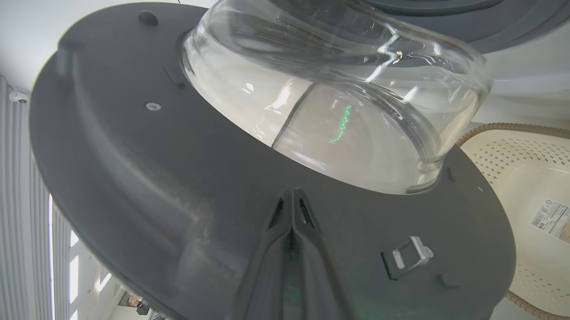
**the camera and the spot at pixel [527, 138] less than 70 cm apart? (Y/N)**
Y

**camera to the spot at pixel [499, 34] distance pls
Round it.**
approximately 24 cm

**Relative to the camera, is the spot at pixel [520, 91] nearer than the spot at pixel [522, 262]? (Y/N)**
Y

